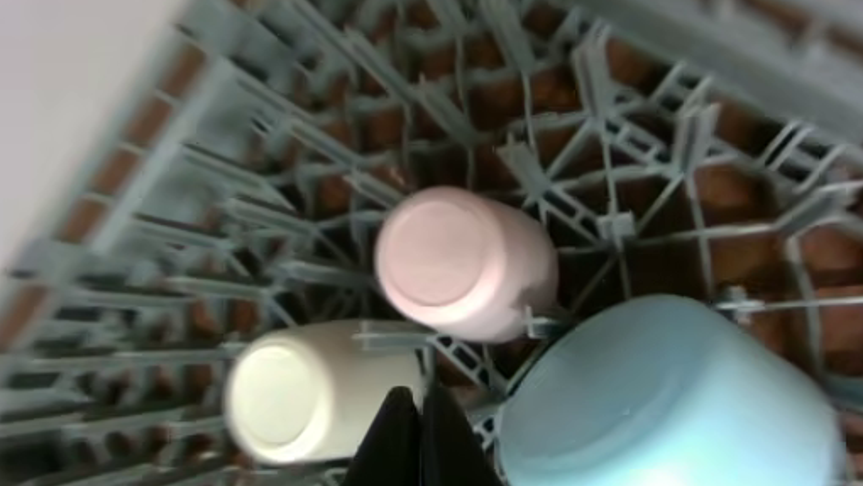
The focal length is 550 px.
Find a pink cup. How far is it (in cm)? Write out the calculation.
Location: (462, 263)
Endpoints: (441, 330), (492, 201)
Apparent size = √((492 − 441)² + (330 − 201)²) = 139 px
True size ≈ 5.7 cm
Depth = focal length × true size ÷ apparent size = 550 × 5.7 ÷ 139 = 22.6 cm
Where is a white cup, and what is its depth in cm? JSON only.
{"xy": [295, 397], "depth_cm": 24.0}
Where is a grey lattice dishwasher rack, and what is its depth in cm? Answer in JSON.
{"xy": [718, 29], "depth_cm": 24.5}
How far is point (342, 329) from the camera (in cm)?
27.8
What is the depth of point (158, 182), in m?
0.381
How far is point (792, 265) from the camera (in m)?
0.259
